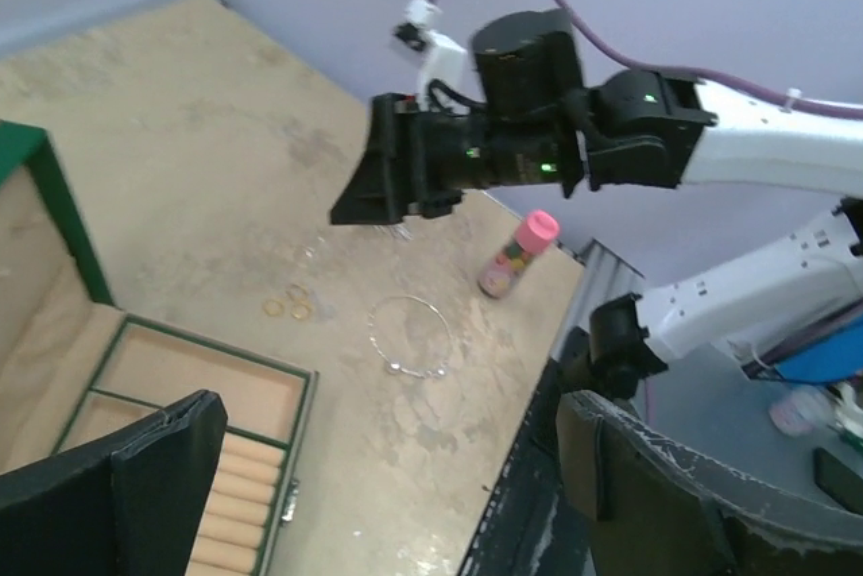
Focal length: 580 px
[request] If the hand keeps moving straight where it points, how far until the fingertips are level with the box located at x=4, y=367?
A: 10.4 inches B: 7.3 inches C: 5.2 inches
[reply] C: 5.2 inches
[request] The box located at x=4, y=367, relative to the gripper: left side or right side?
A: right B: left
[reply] B: left
